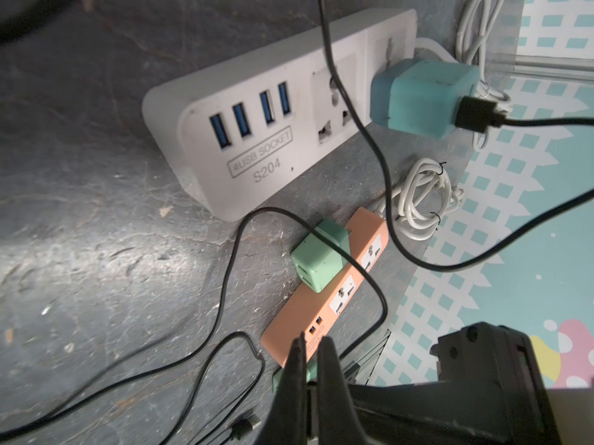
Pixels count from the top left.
- Depth of the surface at (467, 355) from the viewer?
(1) 8.6 inches (2) 5.4 inches (3) 13.9 inches (4) 22.5 inches
- 2
- Give me the depth of the surface at (456, 102).
(1) 21.0 inches (2) 2.2 inches (3) 4.7 inches (4) 9.9 inches
- 3
- Of the two, the surface at (573, 110) and the surface at (66, 116), which is closest to the camera?
(1) the surface at (66, 116) (2) the surface at (573, 110)
- 1
- How far into the scene is the surface at (140, 144), counting from the camera?
(1) 16.4 inches (2) 8.1 inches (3) 4.0 inches
- 3
- Which of these is closer to the viewer: the surface at (49, 206) or the surface at (205, 288)?
(1) the surface at (49, 206) (2) the surface at (205, 288)
- 1
- Distance, the surface at (140, 144) to the surface at (467, 355)?
(1) 0.8 inches (2) 7.5 inches (3) 3.6 inches (4) 1.7 inches
- 2
- How far does the surface at (66, 116) sit from the surface at (49, 206)?
(1) 2.2 inches (2) 1.2 inches
- 2
